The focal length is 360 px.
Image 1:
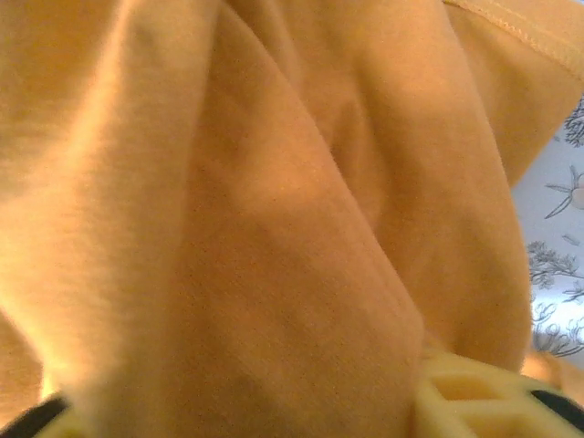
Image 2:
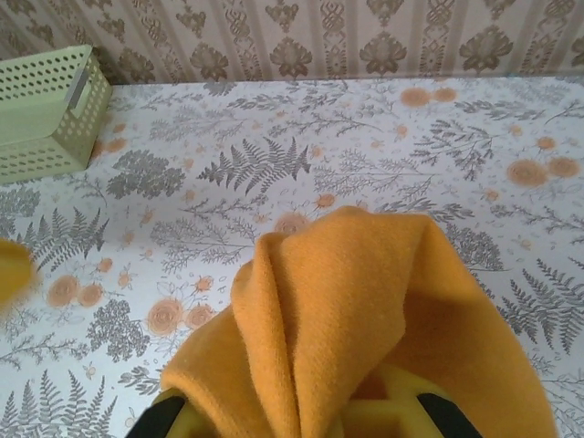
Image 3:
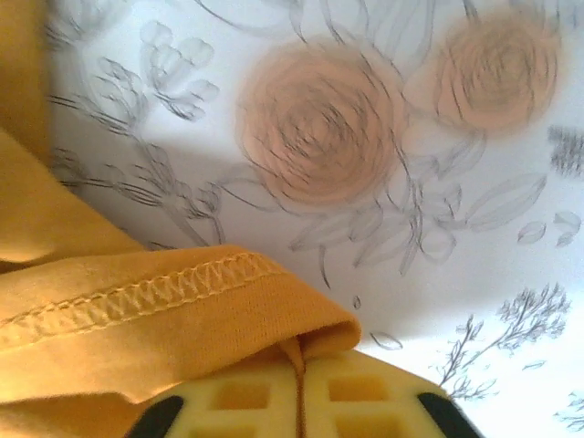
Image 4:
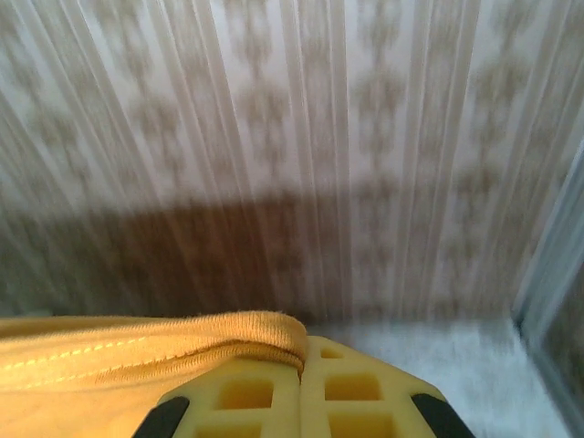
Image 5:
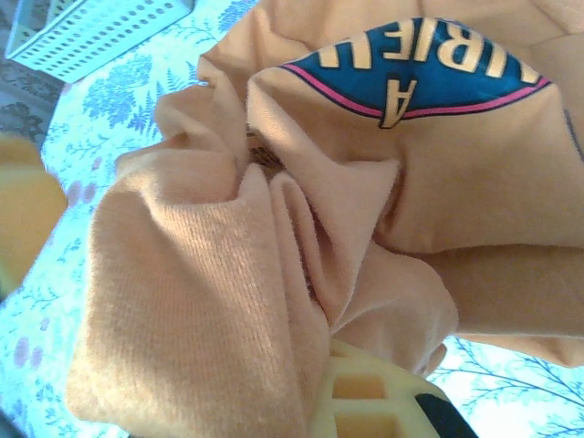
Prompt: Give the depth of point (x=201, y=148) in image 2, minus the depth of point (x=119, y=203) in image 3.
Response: 0.429 m

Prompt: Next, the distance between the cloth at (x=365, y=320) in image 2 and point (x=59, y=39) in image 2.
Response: roughly 0.749 m

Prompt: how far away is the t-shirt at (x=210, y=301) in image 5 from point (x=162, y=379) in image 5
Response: roughly 0.014 m

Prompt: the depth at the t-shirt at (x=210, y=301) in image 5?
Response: roughly 0.062 m

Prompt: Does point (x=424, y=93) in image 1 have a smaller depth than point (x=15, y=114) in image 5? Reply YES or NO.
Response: YES

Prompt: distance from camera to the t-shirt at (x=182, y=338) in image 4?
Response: roughly 0.074 m

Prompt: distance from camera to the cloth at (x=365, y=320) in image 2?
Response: roughly 0.075 m

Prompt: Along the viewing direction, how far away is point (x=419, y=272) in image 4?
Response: roughly 0.612 m

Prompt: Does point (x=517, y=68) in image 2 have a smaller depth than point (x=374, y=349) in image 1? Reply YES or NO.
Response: NO

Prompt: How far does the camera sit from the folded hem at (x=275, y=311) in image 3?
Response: roughly 0.074 m

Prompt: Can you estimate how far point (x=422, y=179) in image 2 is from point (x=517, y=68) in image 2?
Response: roughly 0.254 m

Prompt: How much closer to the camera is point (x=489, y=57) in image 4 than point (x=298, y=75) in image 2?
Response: 0.185 m

